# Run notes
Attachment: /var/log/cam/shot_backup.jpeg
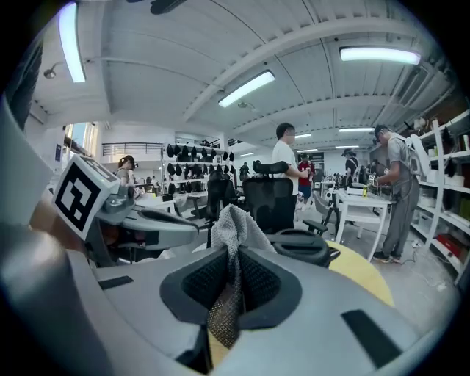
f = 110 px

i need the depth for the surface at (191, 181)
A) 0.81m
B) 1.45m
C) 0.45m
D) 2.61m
D) 2.61m

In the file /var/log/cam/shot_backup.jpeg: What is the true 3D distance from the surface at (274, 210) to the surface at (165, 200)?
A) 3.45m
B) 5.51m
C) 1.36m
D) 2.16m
C) 1.36m

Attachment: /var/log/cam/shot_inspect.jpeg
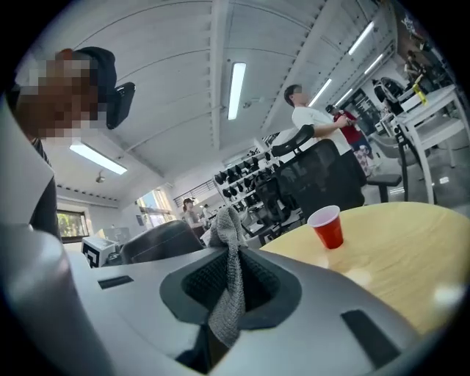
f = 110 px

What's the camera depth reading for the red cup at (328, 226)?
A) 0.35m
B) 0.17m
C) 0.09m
B) 0.17m

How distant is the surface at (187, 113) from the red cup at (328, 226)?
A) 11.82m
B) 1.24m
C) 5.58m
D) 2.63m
D) 2.63m

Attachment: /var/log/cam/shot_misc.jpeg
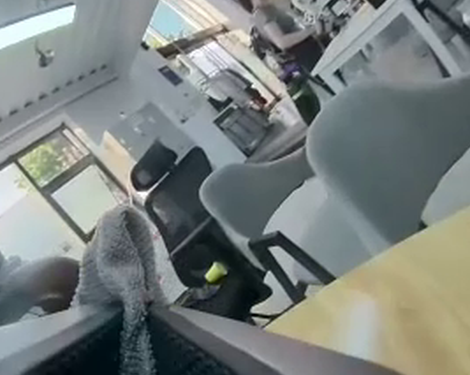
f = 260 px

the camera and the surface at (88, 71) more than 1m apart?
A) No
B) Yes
B) Yes

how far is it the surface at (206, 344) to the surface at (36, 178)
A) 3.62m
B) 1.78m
A) 3.62m

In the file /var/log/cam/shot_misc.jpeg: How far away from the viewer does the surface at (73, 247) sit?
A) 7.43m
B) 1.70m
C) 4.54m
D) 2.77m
D) 2.77m

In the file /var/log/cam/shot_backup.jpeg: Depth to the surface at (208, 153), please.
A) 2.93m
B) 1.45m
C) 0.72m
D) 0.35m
A) 2.93m

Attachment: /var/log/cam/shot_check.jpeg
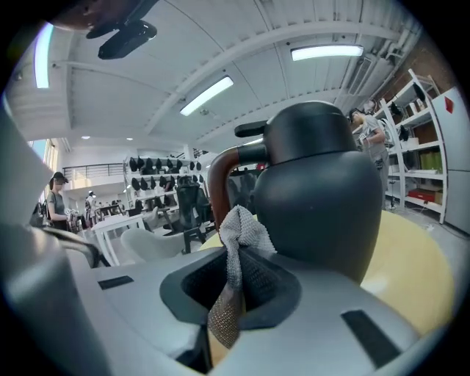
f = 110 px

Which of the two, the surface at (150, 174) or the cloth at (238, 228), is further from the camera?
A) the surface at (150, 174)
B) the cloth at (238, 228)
A) the surface at (150, 174)

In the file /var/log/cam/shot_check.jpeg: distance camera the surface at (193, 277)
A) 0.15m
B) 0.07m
B) 0.07m

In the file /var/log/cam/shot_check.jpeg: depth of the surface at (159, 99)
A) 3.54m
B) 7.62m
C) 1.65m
C) 1.65m

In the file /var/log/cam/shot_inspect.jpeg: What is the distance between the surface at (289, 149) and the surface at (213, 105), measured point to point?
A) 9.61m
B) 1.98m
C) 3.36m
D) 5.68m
B) 1.98m

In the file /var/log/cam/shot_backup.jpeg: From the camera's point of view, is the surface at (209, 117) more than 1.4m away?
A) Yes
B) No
A) Yes

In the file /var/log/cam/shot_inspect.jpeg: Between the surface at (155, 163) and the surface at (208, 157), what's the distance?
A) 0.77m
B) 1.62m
B) 1.62m

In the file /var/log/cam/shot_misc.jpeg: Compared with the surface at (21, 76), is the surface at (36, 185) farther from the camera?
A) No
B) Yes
B) Yes

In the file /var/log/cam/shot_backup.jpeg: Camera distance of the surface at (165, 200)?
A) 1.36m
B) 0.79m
A) 1.36m

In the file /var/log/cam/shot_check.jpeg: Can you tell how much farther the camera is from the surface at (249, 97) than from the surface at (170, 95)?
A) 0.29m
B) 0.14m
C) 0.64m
C) 0.64m

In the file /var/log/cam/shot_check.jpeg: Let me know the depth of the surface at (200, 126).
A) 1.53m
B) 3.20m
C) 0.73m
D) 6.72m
B) 3.20m

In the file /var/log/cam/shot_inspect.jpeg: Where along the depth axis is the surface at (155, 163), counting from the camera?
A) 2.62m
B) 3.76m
A) 2.62m

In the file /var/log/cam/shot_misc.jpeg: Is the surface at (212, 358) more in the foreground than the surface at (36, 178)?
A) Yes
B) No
A) Yes

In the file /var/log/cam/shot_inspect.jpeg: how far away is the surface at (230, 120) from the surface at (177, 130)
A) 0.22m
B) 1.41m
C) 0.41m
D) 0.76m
B) 1.41m

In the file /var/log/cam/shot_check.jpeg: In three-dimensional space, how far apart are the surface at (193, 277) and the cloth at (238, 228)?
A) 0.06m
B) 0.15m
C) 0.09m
A) 0.06m

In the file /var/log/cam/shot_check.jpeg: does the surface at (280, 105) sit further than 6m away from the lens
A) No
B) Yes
A) No

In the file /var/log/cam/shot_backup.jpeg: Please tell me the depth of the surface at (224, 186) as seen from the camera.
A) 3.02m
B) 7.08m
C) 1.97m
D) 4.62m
C) 1.97m

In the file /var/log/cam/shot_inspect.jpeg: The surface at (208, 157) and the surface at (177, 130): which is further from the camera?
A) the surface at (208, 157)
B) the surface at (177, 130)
A) the surface at (208, 157)

